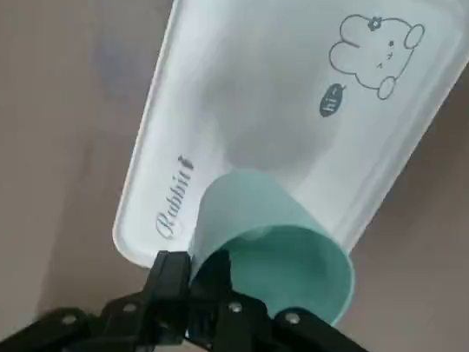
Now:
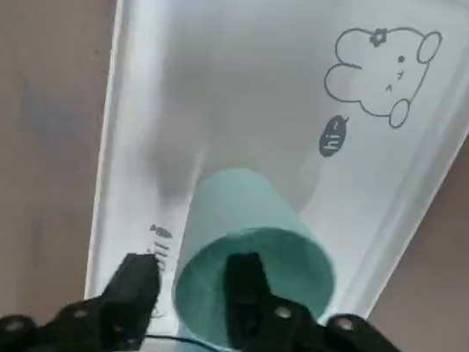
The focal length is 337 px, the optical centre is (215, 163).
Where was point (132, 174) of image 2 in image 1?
[171, 112]
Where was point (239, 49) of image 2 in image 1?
[266, 21]
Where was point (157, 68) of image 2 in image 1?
[202, 29]
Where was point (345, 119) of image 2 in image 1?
[342, 87]
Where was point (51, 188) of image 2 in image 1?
[107, 117]
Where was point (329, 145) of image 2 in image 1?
[328, 107]
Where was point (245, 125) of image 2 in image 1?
[264, 83]
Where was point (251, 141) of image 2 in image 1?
[267, 96]
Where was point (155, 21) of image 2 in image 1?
out of view
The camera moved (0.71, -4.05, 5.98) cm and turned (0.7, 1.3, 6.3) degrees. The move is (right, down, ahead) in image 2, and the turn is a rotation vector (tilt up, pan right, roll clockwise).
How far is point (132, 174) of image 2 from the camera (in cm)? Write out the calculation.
Match in image 1: (171, 112)
Lens distortion: small
Corrected for the turn = (171, 112) rotated by (-0.7, -1.3, -6.3) degrees = (158, 122)
Shift in y = 122 - 174 = -52 px
Pixels from centre = 122 - 163 = -41 px
Depth = (focal length * move down - pixels from centre * move ahead) / shift = (337 * (-4.05) - (-41) * 5.98) / (-52) = (-1364.85 - (-245.18)) / (-52) = -1119.67 / (-52) = 21.5 cm
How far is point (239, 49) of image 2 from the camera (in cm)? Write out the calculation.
Match in image 1: (266, 21)
Lens distortion: small
Corrected for the turn = (266, 21) rotated by (-0.7, -1.3, -6.3) degrees = (242, 22)
Shift in y = 22 - 49 = -27 px
Pixels from centre = 22 - 163 = -141 px
Depth = (focal length * move down - pixels from centre * move ahead) / shift = (337 * (-4.05) - (-141) * 5.98) / (-27) = (-1364.85 - (-843.18)) / (-27) = -521.67 / (-27) = 19.3 cm
